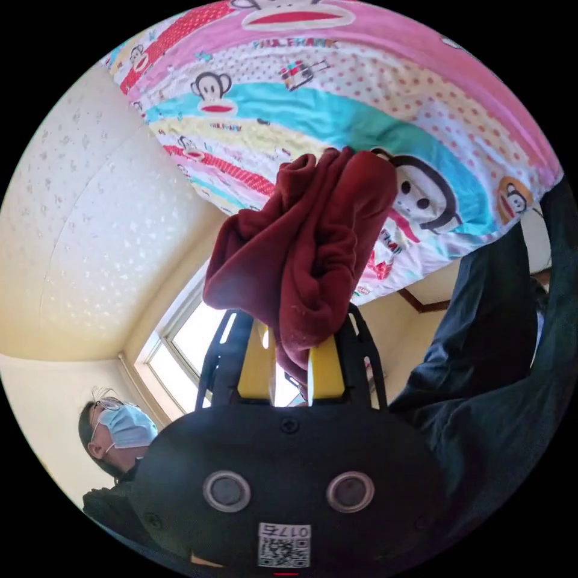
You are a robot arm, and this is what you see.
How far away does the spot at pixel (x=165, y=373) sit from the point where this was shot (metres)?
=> 1.785 meters
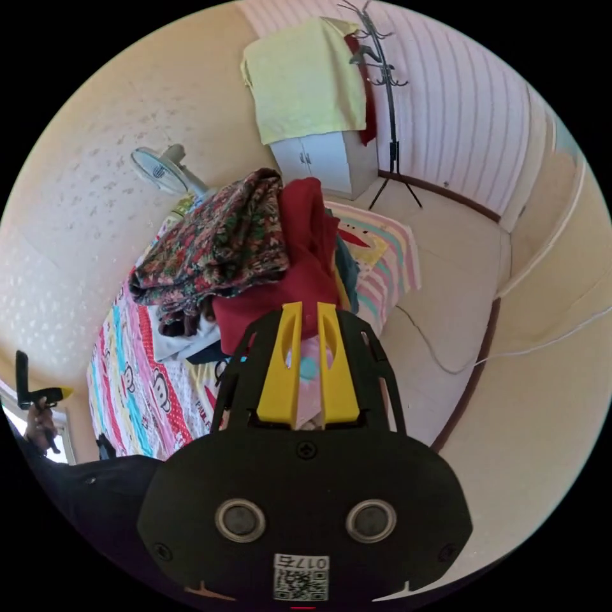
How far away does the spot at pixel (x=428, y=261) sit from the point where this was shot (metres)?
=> 1.092 meters
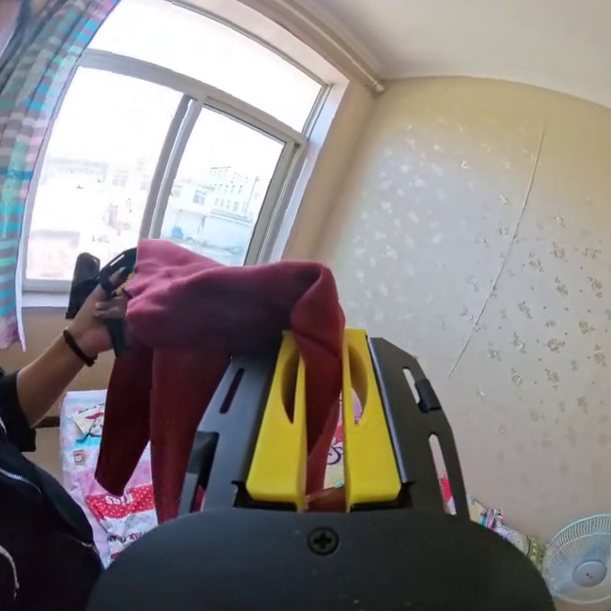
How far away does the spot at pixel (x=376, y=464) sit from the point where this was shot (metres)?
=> 0.060 meters
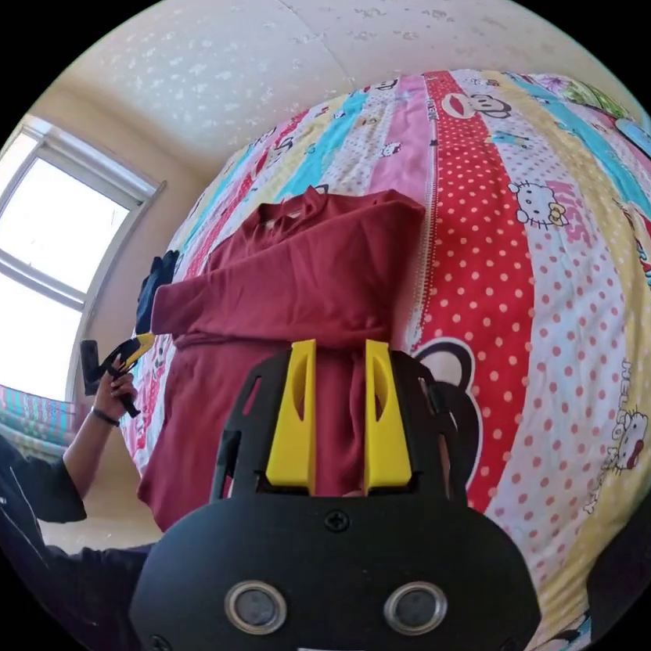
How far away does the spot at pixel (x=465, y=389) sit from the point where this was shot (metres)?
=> 0.143 meters
